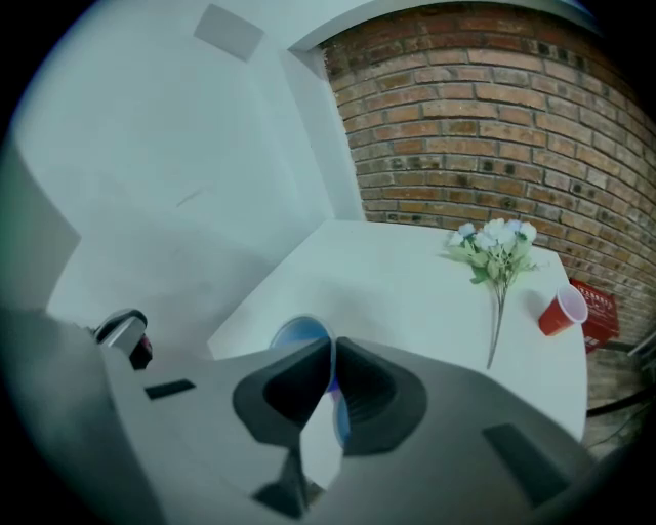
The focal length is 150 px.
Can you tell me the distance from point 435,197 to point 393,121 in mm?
318

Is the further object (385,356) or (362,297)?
(362,297)

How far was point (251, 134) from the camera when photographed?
1.320 ft

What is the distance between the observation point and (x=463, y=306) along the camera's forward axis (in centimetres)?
23.2

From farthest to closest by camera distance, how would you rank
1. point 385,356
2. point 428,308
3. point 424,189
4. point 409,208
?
point 409,208 → point 424,189 → point 428,308 → point 385,356

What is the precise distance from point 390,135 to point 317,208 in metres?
0.40

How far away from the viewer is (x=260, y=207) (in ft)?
1.66

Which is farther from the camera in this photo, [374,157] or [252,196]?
[374,157]

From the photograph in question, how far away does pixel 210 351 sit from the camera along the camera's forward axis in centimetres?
30.5

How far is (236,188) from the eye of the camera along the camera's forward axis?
41.9 centimetres

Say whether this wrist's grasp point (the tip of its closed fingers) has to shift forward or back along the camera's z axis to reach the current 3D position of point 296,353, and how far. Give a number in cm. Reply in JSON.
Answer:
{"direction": "back", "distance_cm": 2.7}

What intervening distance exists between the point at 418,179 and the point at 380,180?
6.11 inches

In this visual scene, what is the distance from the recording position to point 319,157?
1.570ft

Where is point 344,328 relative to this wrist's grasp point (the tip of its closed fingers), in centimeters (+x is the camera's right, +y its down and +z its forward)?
(2.4, 7.4, 17.1)

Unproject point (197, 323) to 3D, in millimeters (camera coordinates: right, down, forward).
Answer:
(-445, 200, 378)

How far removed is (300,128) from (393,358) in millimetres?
603

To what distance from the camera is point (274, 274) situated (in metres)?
0.47

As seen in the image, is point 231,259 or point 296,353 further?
point 231,259

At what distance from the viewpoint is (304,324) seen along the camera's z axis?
130mm

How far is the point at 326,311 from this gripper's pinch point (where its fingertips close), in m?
0.22

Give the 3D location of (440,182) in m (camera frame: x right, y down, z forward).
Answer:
(0.380, -0.290, 0.464)

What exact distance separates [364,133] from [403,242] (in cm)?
45.1

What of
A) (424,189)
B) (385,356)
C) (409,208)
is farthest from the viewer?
(409,208)

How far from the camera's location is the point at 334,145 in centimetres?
51.6

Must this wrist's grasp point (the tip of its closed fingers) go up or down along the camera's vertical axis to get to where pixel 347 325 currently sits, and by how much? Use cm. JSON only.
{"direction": "down", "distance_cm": 6.9}

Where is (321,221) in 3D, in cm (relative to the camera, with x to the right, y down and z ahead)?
(-6.4, -17.3, 66.4)

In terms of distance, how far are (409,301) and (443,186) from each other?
0.47 meters
